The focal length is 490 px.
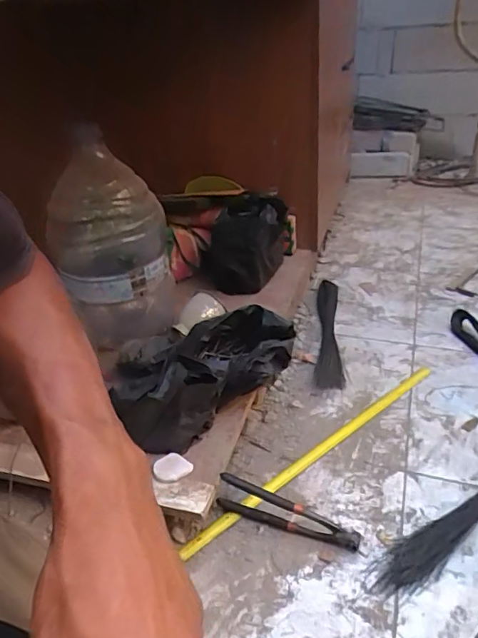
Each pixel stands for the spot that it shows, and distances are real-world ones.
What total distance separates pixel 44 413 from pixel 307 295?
1186 mm

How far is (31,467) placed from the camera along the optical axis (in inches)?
33.50

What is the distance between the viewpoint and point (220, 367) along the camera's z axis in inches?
31.34

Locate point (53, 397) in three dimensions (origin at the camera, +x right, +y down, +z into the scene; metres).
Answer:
(-0.108, 0.046, 0.285)

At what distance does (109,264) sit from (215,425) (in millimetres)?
384

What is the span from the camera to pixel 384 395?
1.026 metres

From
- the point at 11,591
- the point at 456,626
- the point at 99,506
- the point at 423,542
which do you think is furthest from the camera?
the point at 423,542

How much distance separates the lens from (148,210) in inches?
38.05

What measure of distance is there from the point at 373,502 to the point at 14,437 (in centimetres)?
63.5

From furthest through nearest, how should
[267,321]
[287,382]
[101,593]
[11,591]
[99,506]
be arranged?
1. [287,382]
2. [267,321]
3. [11,591]
4. [99,506]
5. [101,593]

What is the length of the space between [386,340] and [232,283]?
40.8cm

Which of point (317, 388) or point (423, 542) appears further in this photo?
point (317, 388)

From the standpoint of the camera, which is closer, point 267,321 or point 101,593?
point 101,593

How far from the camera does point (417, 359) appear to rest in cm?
113.2

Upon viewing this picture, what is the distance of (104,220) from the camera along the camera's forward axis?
929mm

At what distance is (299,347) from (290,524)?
49.1 centimetres

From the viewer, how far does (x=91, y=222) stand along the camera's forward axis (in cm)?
93.3

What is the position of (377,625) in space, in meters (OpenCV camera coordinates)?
(0.184, 0.407, 0.647)

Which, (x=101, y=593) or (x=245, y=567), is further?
(x=245, y=567)

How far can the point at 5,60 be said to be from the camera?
0.852m

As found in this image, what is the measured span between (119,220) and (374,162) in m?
1.820

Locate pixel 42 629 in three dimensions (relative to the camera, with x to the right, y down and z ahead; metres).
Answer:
(-0.089, 0.140, 0.220)

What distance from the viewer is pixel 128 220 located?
0.930m
